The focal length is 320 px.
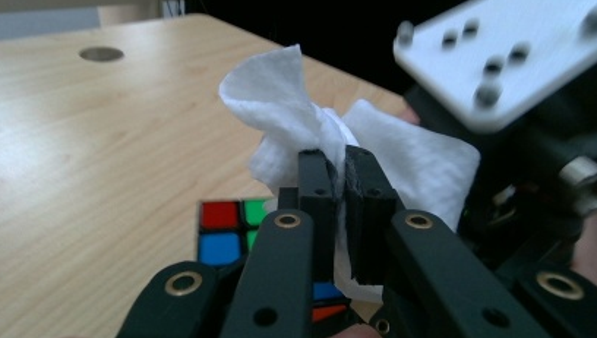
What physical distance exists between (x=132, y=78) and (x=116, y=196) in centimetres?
19.5

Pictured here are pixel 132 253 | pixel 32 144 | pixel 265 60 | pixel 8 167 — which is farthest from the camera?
pixel 32 144

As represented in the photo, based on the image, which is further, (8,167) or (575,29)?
(8,167)

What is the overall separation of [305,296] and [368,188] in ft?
0.117

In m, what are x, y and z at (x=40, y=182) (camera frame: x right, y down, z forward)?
(-0.188, 0.010, 0.229)

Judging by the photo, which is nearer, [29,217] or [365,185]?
[365,185]

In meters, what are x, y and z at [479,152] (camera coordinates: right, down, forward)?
(0.060, -0.005, 0.105)

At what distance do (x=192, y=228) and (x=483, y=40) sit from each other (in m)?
0.200

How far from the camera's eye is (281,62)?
0.342 ft

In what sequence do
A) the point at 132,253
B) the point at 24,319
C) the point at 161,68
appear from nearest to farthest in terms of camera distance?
1. the point at 24,319
2. the point at 132,253
3. the point at 161,68

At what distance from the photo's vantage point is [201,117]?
13.06 inches

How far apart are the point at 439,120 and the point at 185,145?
0.787 ft

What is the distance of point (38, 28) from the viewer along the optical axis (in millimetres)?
1368

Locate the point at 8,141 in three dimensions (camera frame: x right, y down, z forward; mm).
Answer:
(-234, -22, 254)

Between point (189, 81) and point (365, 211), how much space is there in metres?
0.366

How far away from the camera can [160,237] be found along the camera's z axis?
21.2 cm

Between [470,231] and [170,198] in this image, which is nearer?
[470,231]

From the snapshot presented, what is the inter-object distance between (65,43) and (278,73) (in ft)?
1.440

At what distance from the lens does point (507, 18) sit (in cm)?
10.7

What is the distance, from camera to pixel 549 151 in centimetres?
10.0

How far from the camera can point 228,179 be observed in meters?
0.269

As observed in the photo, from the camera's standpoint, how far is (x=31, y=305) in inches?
6.57

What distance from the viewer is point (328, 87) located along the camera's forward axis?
0.450 m
